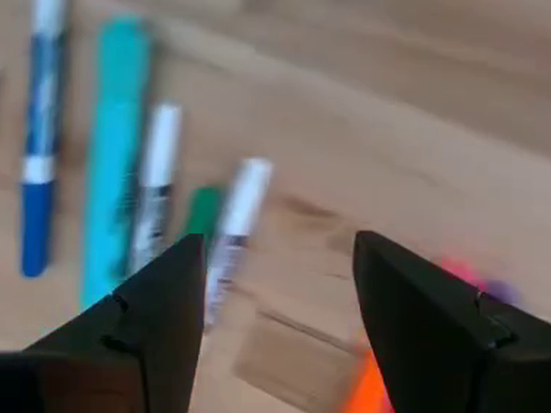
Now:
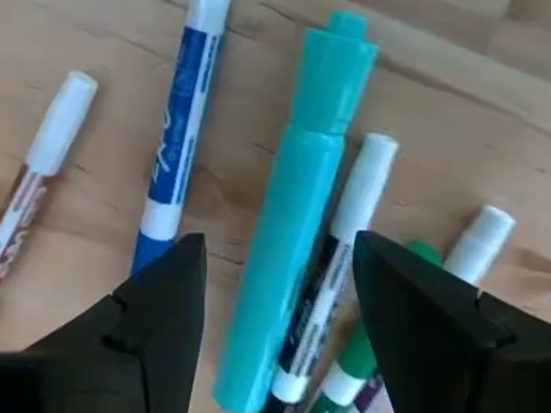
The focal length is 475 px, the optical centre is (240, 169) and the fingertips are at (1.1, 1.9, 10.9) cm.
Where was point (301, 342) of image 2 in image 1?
[128, 260]
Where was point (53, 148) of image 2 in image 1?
out of view
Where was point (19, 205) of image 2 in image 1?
out of view
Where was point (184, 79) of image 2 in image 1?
[37, 68]
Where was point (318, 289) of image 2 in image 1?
[135, 224]
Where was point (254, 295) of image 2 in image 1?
[93, 223]
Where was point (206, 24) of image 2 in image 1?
[43, 29]
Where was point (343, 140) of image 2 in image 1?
[136, 110]
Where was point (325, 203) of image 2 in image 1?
[128, 156]
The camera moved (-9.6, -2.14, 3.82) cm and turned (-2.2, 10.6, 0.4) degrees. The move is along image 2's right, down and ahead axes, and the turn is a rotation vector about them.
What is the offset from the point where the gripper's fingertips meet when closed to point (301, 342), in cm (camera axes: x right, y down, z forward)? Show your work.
Same point in image 1: (128, 260)
Lens distortion: small
With the camera's turn undone = (128, 260) rotated by (2.2, -10.6, -0.4) degrees = (32, 247)
Disparity in x = 32 − 301 = -269 px
Pixels from centre = 32 − 240 = -208 px
Depth = (focal length × move right − pixels from centre × move ahead) / disparity = (475 × (-9.6) − (-208) × 3.82) / (-269) = (-4560 − (-794.56)) / (-269) = -3765.44 / (-269) = 14.0 cm
Right of the camera = (x − centre x) × depth / focal length = (301 − 240) × 14.0 / 475 = 1.8 cm
Down from the camera = (y − centre y) × depth / focal length = (342 − 169) × 14.0 / 475 = 5.1 cm
Offset = (right, down, depth) − fingertips = (1.8, 5.1, 14.0) − (1.1, 1.9, 10.9) = (0.7, 3.2, 3.1) cm
Is that point where the fingertips would close? no
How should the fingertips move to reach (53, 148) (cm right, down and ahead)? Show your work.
Same point in image 1: out of view, so can't triangulate
Estimated depth ≈ 13.5 cm
Right of the camera = (x − centre x) × depth / focal length = (53 − 240) × 13.5 / 475 = -5.3 cm
Down from the camera = (y − centre y) × depth / focal length = (148 − 169) × 13.5 / 475 = -0.6 cm
Offset = (right, down, depth) − fingertips = (-5.3, -0.6, 13.5) − (1.1, 1.9, 10.9) = (-6.4, -2.5, 2.6) cm
Is that point where the fingertips would close? no
